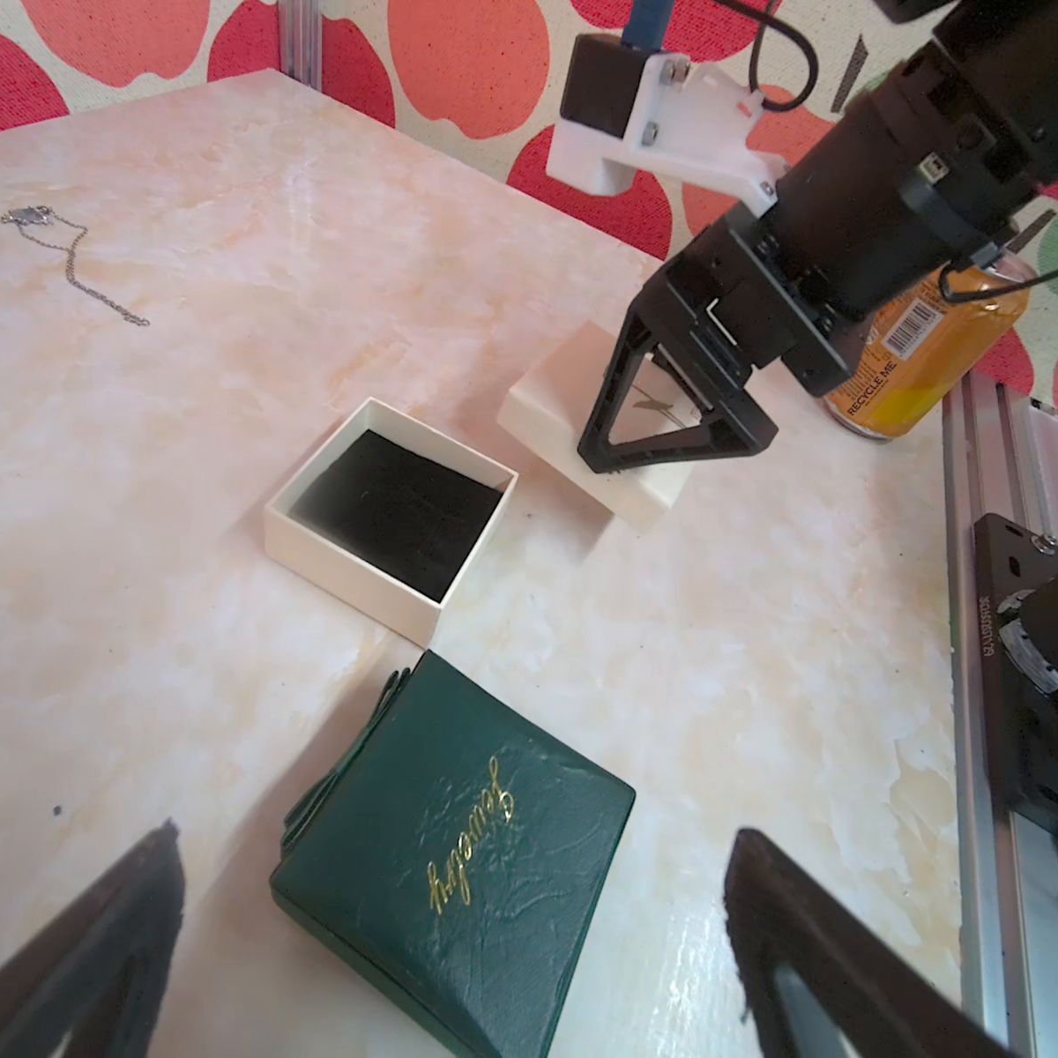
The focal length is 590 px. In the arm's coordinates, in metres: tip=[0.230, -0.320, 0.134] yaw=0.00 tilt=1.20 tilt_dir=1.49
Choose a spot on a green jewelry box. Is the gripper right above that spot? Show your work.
Green jewelry box: at (448, 846)
Spot straight below the gripper: (397, 942)
Gap right in the picture ≈ 0.014 m
Gap up in the picture ≈ 0.022 m
Picture right, in the arm's axes = (cos(yaw), sin(yaw)) = (cos(0.00), sin(0.00)) = (1.000, 0.000)
Picture up, in the arm's axes = (-sin(yaw), cos(yaw)) = (0.000, 1.000)
Move = gap right × picture right + gap up × picture up = 0.014 × (1.000, 0.000) + 0.022 × (0.000, 1.000) = (0.014, 0.022) m
New position = tip + move = (0.230, -0.320) + (0.014, 0.022) = (0.244, -0.298) m
Length of the move = √(0.014² + 0.022²) = 0.026 m
Lined up (within 0.02 m)? 0.026 ≥ 0.02, so no
